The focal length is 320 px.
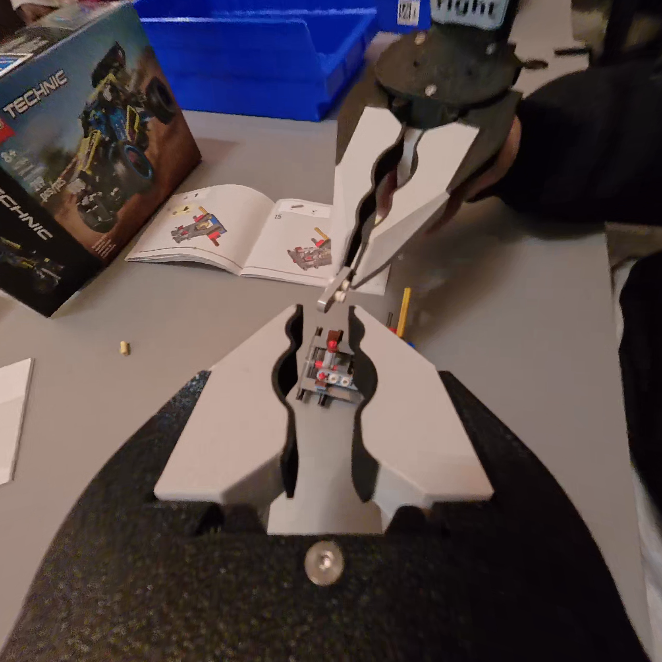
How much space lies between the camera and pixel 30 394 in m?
0.254

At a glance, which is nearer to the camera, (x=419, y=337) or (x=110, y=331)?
(x=419, y=337)

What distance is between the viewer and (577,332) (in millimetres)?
238

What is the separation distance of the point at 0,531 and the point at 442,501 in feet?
0.957

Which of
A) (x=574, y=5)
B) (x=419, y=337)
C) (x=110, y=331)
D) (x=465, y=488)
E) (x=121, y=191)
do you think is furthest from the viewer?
(x=574, y=5)

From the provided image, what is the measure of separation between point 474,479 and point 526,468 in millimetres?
12

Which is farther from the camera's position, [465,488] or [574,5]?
[574,5]

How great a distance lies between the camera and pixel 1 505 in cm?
21.0

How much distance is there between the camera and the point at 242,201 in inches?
12.94

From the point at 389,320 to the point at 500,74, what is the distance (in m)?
0.150

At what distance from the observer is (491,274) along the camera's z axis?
274mm

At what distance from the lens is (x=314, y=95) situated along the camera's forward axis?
0.401m

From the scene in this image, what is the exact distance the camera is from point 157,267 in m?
0.319

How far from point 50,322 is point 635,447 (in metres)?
0.482

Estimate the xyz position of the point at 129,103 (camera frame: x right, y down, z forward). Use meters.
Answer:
(-0.190, -0.213, 0.308)

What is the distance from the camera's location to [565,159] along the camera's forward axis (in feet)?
0.832

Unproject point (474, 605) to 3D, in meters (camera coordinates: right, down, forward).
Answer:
(0.020, 0.039, 0.044)
